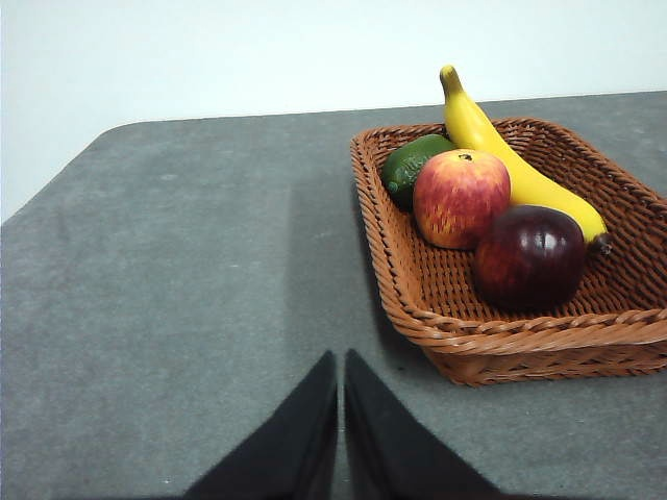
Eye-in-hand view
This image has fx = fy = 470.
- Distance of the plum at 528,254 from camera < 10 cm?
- nope
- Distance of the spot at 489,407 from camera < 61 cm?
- yep
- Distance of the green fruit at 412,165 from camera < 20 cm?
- nope
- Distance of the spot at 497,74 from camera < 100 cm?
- yep
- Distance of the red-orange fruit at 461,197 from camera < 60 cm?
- yep
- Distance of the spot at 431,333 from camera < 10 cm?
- nope
